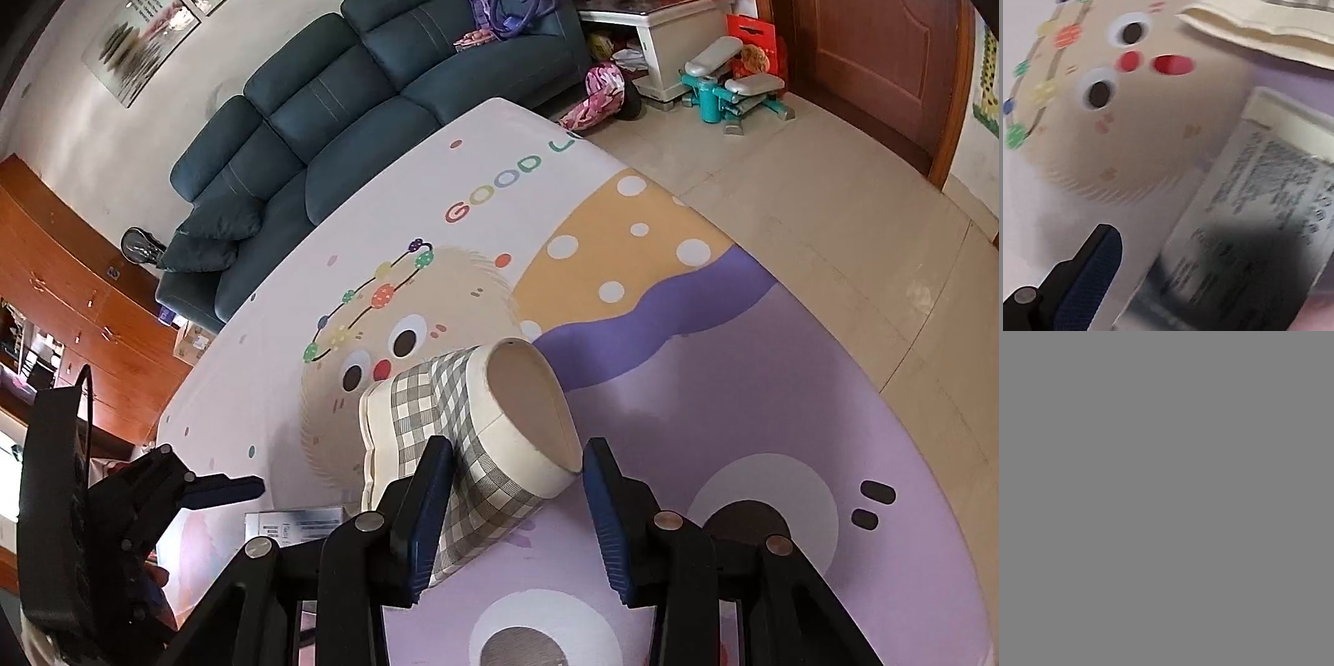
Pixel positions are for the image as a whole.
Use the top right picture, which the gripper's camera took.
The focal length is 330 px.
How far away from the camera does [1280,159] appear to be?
130mm

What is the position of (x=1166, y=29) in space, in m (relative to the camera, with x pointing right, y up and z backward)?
(-0.004, 0.084, -0.192)

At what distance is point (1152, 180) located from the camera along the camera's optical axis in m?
0.17

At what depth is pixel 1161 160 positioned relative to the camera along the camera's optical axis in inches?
6.62

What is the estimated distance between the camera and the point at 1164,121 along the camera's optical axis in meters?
0.17

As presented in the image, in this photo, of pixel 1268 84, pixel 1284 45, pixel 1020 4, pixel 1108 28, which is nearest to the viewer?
pixel 1284 45

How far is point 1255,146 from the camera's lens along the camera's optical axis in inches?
5.27

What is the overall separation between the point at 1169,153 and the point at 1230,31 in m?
0.07

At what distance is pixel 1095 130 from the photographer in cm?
18.3

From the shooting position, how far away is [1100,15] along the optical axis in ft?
0.69

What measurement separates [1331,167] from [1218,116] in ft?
0.22

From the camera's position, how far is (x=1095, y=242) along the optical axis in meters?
0.10

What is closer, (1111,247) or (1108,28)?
(1111,247)

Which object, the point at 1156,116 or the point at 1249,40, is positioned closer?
the point at 1249,40

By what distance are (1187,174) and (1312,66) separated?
3.55 inches

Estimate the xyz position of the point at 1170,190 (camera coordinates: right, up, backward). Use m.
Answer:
(0.000, -0.012, -0.162)

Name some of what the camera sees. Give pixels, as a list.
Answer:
- silver carton (1247, 242)
